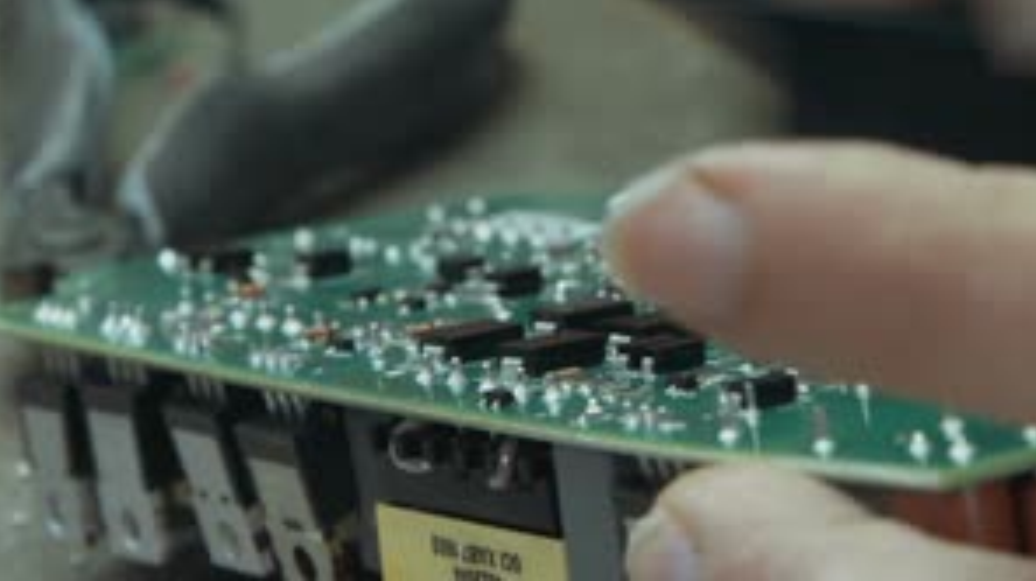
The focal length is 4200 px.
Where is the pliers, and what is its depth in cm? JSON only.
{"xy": [236, 110], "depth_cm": 47.9}
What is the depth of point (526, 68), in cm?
56.4
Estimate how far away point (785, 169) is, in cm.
26.9
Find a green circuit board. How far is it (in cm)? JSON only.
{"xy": [502, 344], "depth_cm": 35.1}
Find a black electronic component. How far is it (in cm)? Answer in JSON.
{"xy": [134, 470], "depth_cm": 37.1}
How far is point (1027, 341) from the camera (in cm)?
27.1
